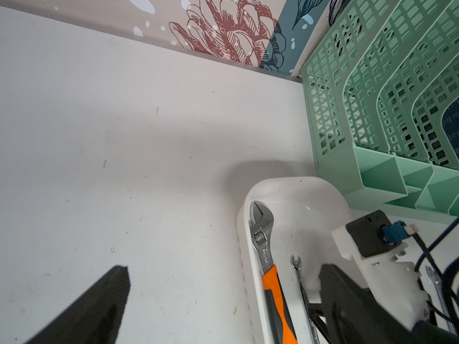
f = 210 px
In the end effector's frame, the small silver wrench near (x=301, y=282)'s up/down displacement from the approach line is 20 centimeters down.
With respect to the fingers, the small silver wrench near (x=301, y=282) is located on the right.
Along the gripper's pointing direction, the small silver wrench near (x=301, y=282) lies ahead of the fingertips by 13 centimeters.
